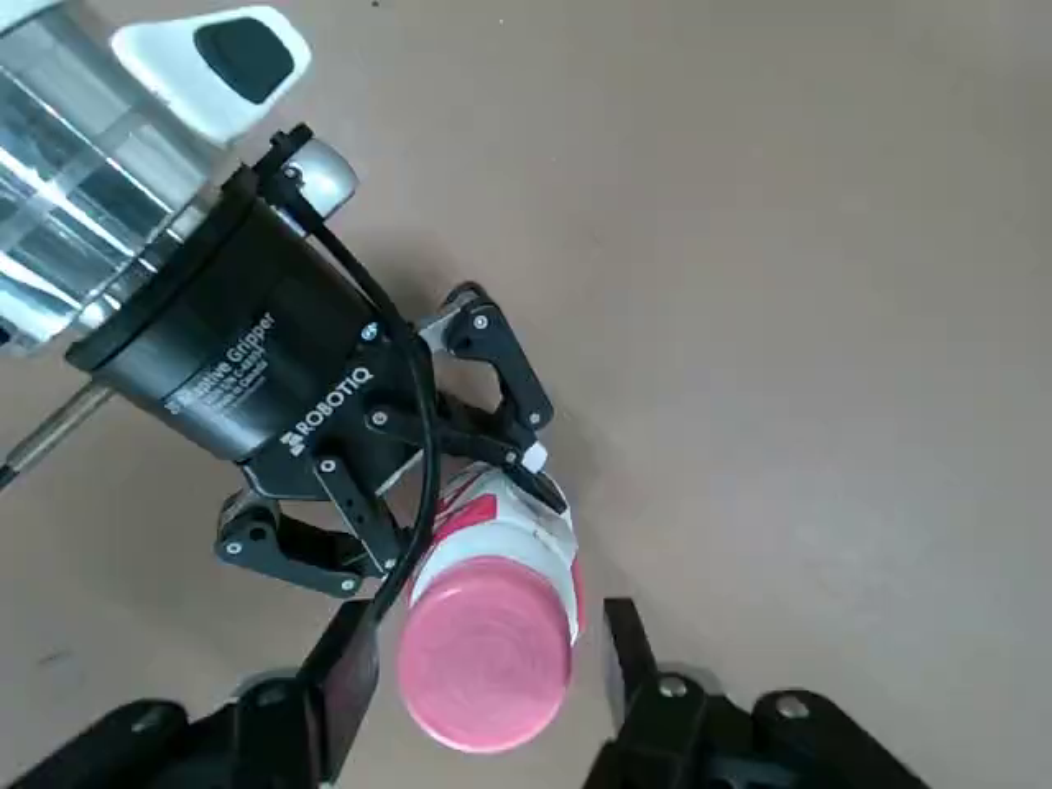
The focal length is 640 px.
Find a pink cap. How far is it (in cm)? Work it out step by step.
Position in the image: (484, 653)
Endpoints: (484, 558), (484, 752)
Apparent size = 752 - 558 = 194 px
Actual size ≈ 4.3 cm
Depth = focal length × actual size / apparent size = 640 × 4.3 / 194 = 14.2 cm
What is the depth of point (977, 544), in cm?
33.5
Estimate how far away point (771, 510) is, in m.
0.336
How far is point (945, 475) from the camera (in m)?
0.335
